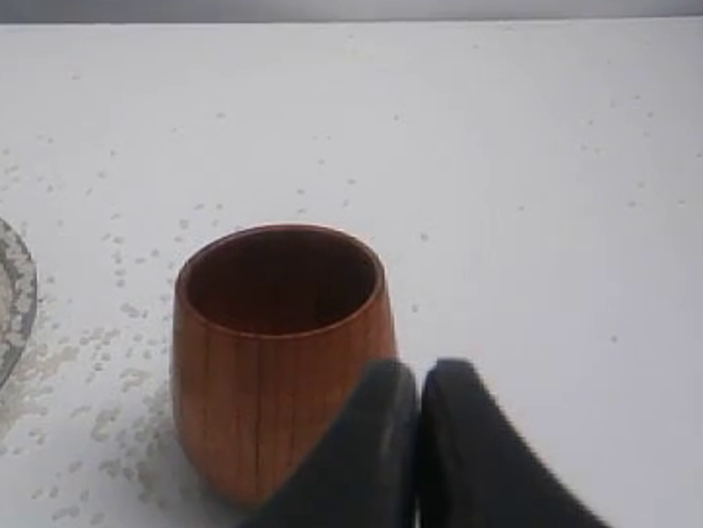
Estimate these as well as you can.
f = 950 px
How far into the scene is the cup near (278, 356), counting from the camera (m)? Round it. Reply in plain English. The cup near (278, 356) is at a depth of 0.29 m.
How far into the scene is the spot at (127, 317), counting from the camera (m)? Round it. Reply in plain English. The spot at (127, 317) is at a depth of 0.42 m.
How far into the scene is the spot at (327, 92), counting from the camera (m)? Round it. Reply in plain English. The spot at (327, 92) is at a depth of 0.59 m.
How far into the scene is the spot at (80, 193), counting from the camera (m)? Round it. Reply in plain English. The spot at (80, 193) is at a depth of 0.50 m.
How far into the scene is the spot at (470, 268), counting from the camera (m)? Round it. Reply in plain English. The spot at (470, 268) is at a depth of 0.44 m.
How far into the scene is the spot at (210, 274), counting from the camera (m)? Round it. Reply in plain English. The spot at (210, 274) is at a depth of 0.33 m.
